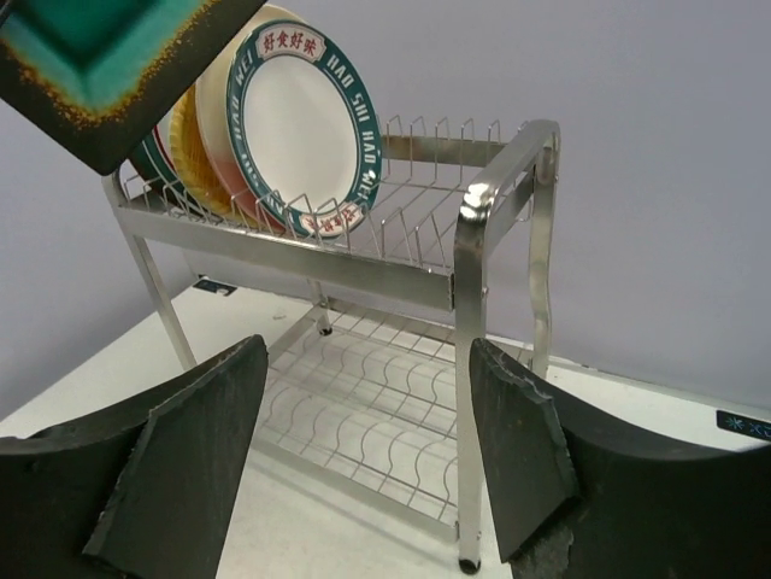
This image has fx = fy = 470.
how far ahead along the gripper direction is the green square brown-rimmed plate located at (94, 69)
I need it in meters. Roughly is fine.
Roughly 0.19 m.

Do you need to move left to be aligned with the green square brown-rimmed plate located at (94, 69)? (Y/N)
Y.

